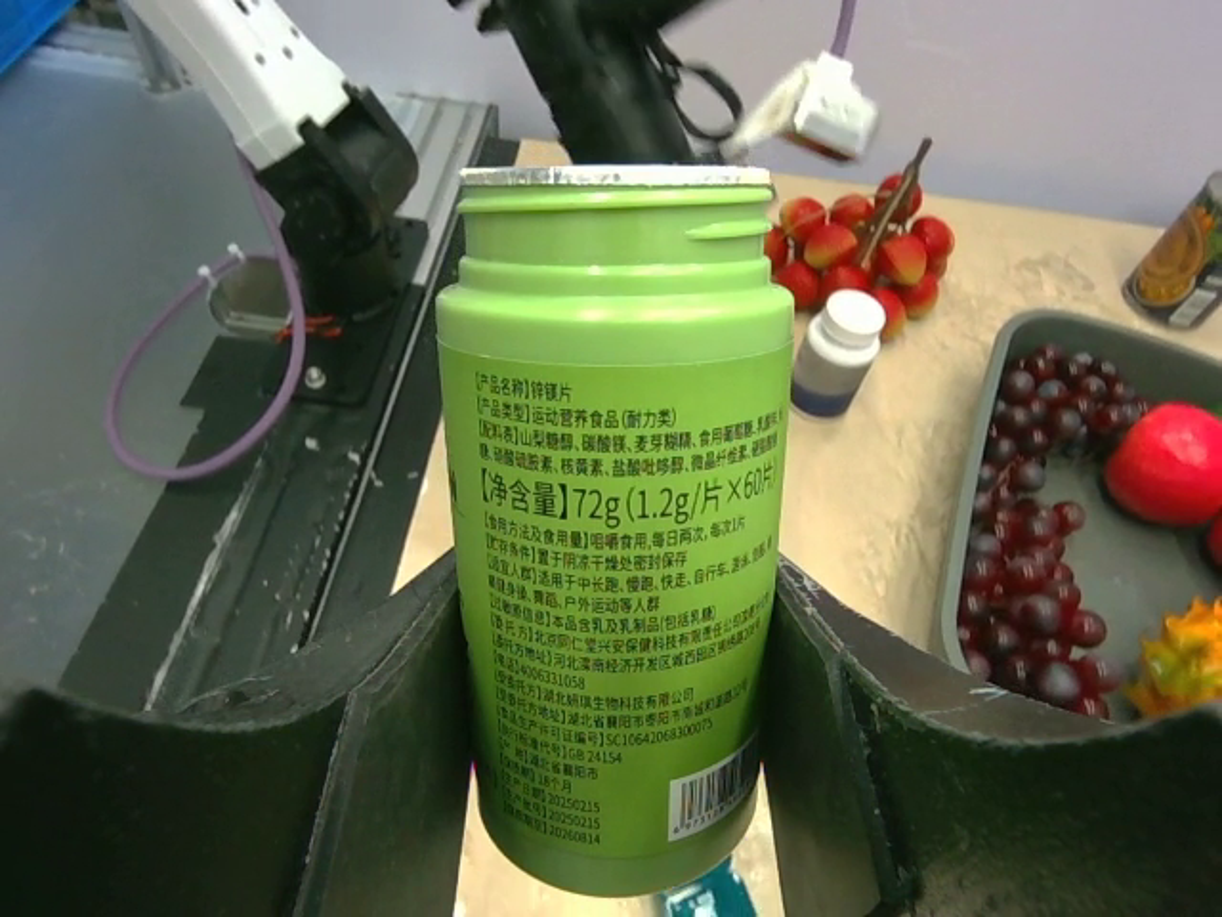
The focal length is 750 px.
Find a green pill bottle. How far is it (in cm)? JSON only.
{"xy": [617, 325], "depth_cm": 8.4}
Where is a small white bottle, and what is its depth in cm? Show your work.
Location: (837, 352)
Edges: (806, 413), (866, 293)
Apparent size = sqrt((866 - 806)^2 + (413 - 293)^2) = 134 px
Actual size ≈ 9.2 cm
Depth = focal length * actual size / apparent size = 750 * 9.2 / 134 = 51.5 cm
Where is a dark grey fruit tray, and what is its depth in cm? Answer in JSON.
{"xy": [1138, 572], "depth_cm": 49.1}
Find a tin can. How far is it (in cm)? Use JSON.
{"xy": [1173, 287], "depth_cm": 62.6}
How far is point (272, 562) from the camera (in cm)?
43.6
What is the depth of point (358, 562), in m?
0.45
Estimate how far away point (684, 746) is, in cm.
10.5
